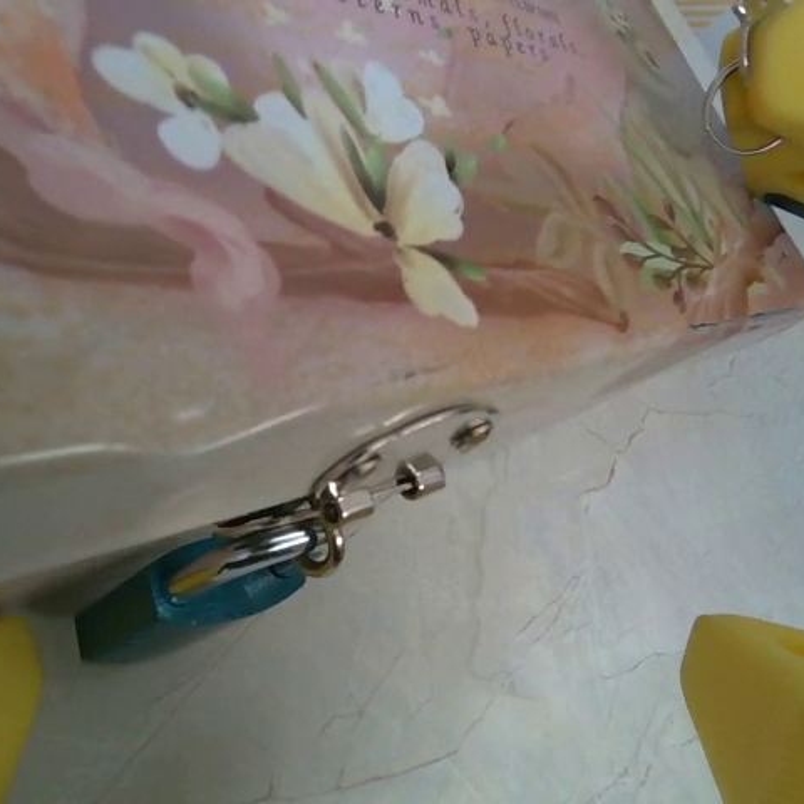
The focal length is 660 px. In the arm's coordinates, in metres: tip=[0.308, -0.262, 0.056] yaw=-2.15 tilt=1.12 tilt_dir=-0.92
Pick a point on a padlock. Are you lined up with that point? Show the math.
Padlock: pixel (186, 597)
Going straight down, the gripper lands at: (239, 688)
Gap right in the picture ≈ -0.022 m
Gap up in the picture ≈ 0.007 m
Picture right, in the arm's axes = (cos(yaw), sin(yaw)) = (cos(-2.15), sin(-2.15)) = (-0.547, -0.837)
Picture up, in the arm's axes = (-sin(yaw), cos(yaw)) = (0.837, -0.547)
Move = gap right × picture right + gap up × picture up = -0.022 × (-0.547, -0.837) + 0.007 × (0.837, -0.547) = (0.018, 0.015) m
New position = tip + move = (0.308, -0.262) + (0.018, 0.015) = (0.326, -0.247) m
Distance to move = √(0.018² + 0.015²) = 0.023 m
Lined up (within 0.02 m)? 0.023 ≥ 0.02, so no
